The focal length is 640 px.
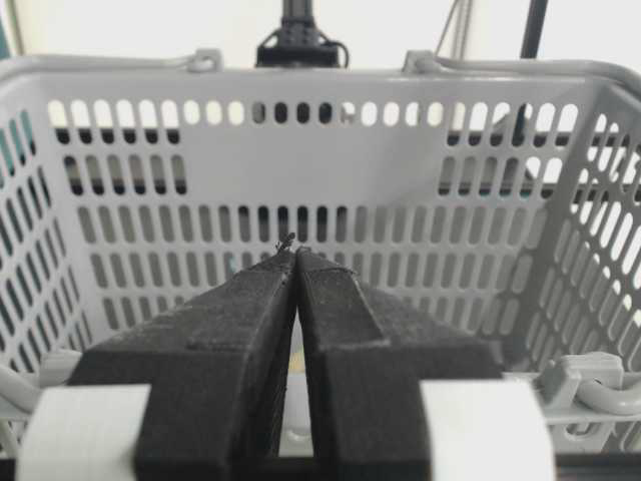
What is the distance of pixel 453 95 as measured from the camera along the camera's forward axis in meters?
0.383

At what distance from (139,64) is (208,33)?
0.637m

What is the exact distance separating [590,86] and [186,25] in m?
0.721

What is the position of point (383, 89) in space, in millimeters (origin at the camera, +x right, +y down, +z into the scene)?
(44, -87, 377)

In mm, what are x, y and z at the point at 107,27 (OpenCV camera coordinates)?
(-308, -320, 974)

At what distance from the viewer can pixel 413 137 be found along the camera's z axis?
1.332 ft

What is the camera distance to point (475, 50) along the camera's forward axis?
1.004 m

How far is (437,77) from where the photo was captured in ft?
1.230

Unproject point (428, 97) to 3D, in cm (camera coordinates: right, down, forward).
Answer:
(7.2, -8.4, 38.5)

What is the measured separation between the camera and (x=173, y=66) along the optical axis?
1.219ft

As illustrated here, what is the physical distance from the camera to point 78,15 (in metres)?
0.967

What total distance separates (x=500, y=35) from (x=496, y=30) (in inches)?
0.41

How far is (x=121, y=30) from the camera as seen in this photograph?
976mm

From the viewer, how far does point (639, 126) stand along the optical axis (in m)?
0.343

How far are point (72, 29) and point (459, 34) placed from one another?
0.598 m

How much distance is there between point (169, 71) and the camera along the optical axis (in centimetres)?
37.1
